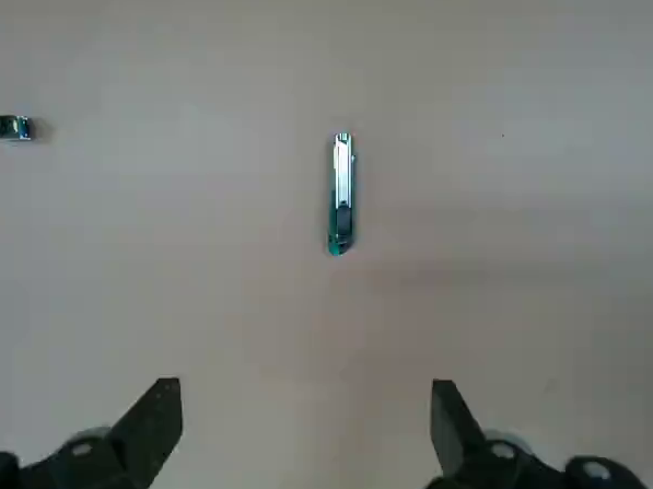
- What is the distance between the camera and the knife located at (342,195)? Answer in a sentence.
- The range from the camera to the knife located at (342,195) is 23.5 in.
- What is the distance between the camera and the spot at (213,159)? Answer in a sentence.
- Measured from the camera, the spot at (213,159) is 23.7 in away.
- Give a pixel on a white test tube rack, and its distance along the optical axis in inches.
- I can't see the white test tube rack here.
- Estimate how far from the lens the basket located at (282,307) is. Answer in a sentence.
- I can't find the basket in this picture.
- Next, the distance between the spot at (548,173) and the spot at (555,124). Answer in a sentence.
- Measured in 3D, the distance from the spot at (548,173) to the spot at (555,124) is 2.7 in.
